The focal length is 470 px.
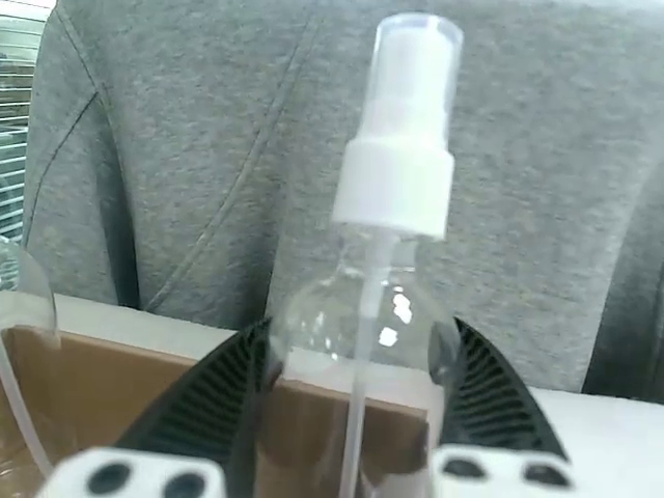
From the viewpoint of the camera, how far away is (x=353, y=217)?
0.328 feet

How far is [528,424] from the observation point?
0.08m

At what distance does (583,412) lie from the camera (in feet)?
0.75

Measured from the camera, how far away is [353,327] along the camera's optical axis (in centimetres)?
10.0

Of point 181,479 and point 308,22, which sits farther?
point 308,22

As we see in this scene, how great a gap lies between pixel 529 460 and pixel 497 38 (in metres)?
0.18

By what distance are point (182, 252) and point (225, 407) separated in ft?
0.71

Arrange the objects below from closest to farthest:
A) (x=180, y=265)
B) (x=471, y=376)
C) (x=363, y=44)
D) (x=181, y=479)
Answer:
(x=181, y=479)
(x=471, y=376)
(x=363, y=44)
(x=180, y=265)

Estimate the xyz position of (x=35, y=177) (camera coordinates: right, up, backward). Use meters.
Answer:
(-0.196, 0.046, -0.301)

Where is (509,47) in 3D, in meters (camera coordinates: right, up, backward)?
(0.073, 0.088, -0.204)

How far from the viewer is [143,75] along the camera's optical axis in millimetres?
268

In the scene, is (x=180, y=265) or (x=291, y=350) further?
(x=180, y=265)

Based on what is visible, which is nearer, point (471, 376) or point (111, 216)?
point (471, 376)

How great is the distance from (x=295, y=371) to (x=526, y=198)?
157 millimetres

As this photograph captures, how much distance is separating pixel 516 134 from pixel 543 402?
0.13 meters

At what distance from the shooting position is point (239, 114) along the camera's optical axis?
253 millimetres

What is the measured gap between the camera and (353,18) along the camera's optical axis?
21.4 centimetres

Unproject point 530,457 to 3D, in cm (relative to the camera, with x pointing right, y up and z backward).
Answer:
(3.0, -3.3, -7.4)

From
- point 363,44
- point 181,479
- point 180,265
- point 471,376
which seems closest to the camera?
point 181,479

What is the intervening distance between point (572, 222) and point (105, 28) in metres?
0.27

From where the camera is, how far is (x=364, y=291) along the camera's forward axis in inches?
4.00

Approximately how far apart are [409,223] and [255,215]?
0.593ft

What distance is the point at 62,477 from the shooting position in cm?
6.8
